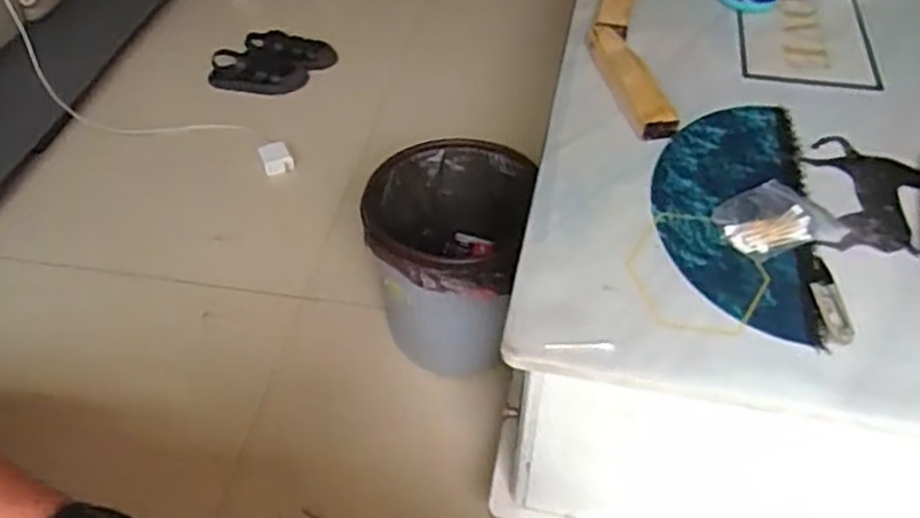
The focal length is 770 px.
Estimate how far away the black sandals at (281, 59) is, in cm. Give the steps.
Edges: (211, 61), (337, 61)
True span ≈ 27.9 cm
Span in the image = 337 - 211 = 126 px
Distance from the camera = focal length * true span / span in the image = 770 * 27.9 / 126 = 170.5 cm
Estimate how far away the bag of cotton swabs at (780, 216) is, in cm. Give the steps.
Edges: (712, 215), (848, 229)
True span ≈ 13.5 cm
Span in the image = sqrt((848 - 712)^2 + (229 - 215)^2) = 137 px
Distance from the camera = focal length * true span / span in the image = 770 * 13.5 / 137 = 75.9 cm
